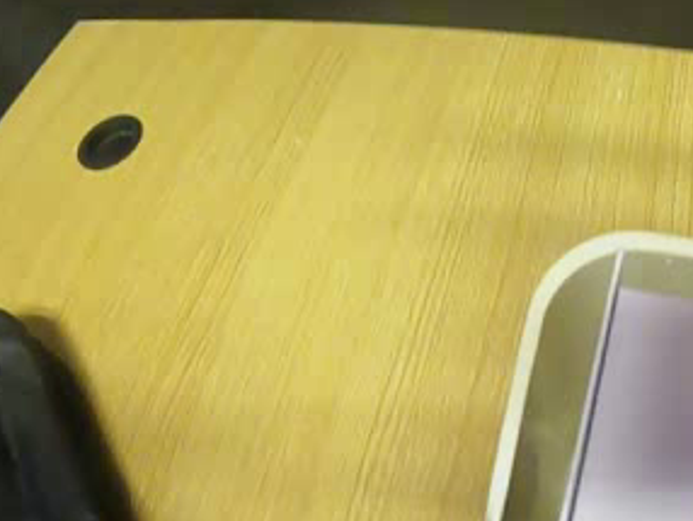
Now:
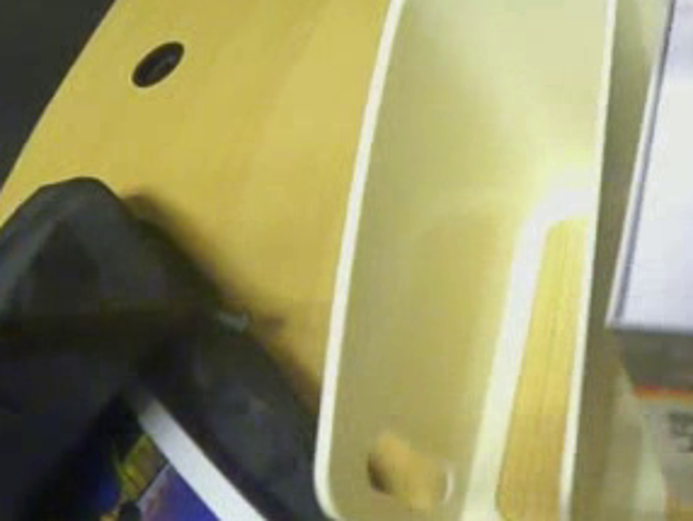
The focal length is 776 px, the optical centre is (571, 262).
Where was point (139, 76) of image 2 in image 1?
[88, 149]
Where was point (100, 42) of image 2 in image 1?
[43, 86]
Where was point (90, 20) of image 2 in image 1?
[35, 53]
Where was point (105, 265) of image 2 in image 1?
[43, 434]
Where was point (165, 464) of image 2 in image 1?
out of view
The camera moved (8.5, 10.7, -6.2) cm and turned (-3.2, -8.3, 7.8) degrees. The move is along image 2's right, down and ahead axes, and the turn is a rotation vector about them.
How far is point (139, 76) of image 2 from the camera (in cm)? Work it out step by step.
Same point in image 1: (88, 149)
Lens distortion: too large to triangulate
Depth by eye ≈ 61.0 cm
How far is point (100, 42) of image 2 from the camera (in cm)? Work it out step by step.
Same point in image 1: (43, 86)
Lens distortion: too large to triangulate
Depth by eye ≈ 66.4 cm
